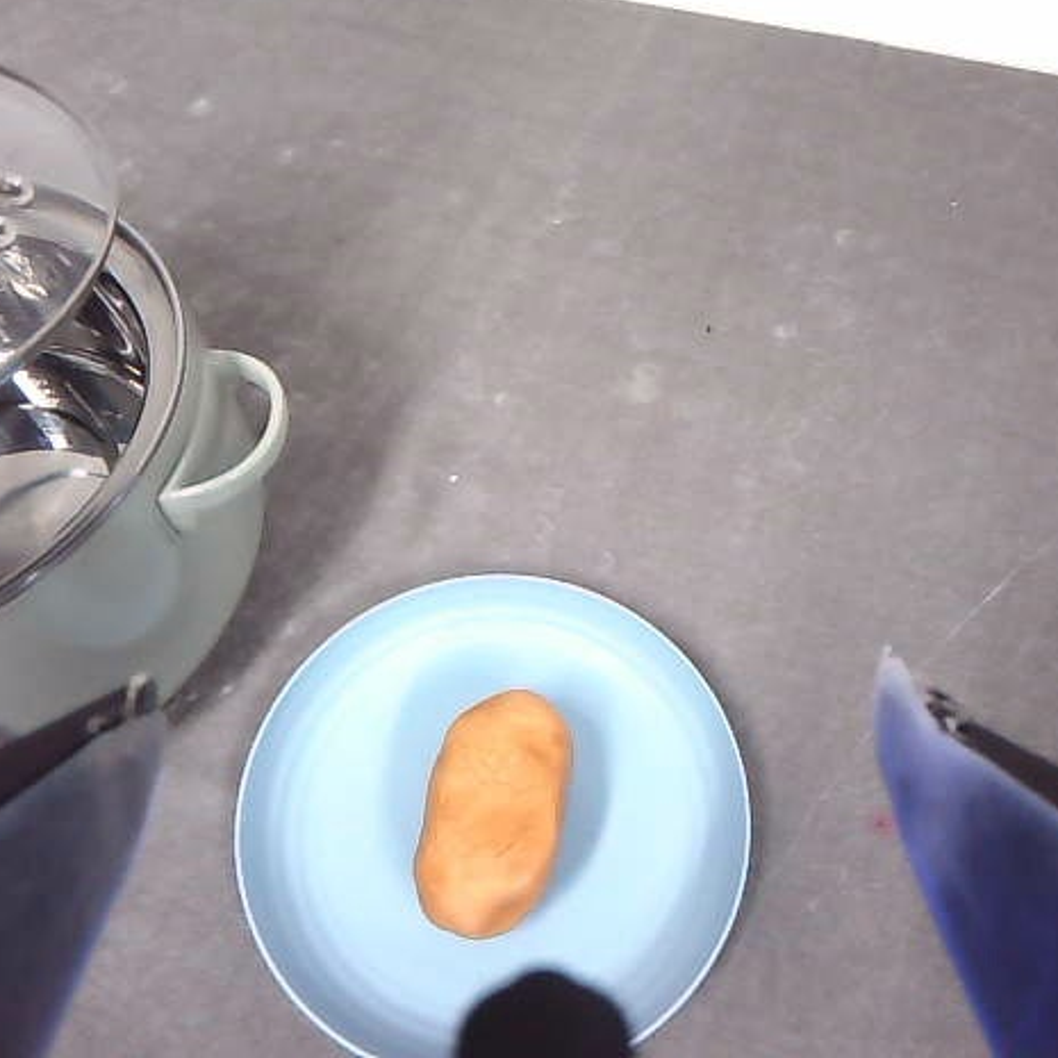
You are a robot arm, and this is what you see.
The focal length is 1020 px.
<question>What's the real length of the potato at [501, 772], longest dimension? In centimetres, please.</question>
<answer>Approximately 8.9 centimetres.</answer>
